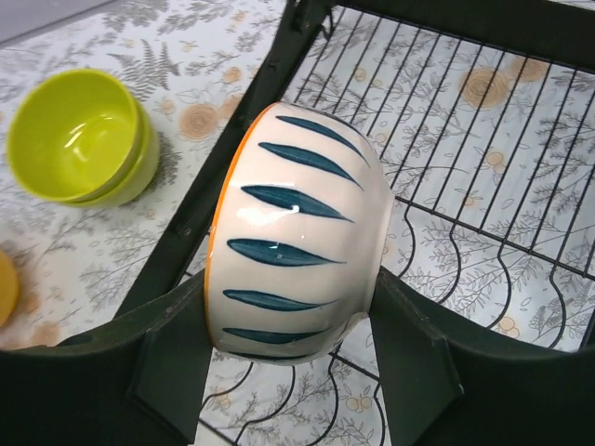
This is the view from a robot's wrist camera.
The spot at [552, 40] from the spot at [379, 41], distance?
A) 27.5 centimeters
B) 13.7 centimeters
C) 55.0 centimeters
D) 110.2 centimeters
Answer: B
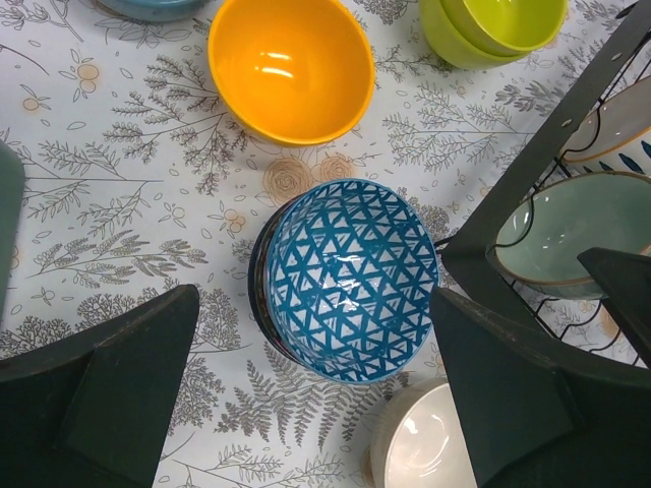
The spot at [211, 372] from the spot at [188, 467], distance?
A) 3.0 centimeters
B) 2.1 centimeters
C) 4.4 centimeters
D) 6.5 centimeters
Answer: D
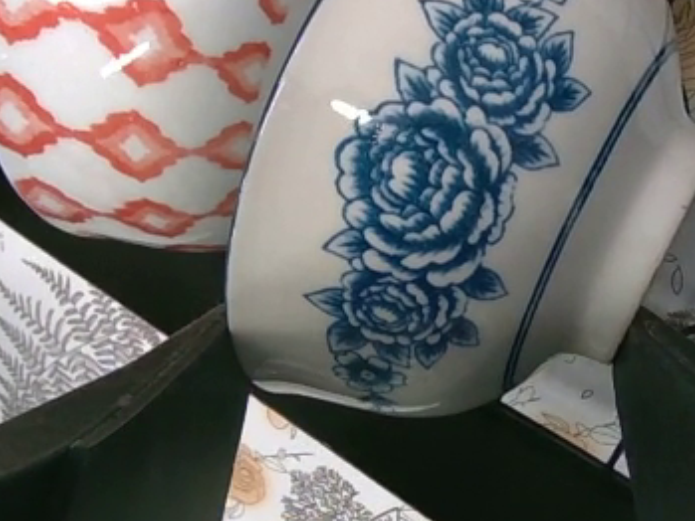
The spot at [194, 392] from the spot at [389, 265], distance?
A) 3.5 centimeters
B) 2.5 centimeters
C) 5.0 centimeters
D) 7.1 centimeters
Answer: A
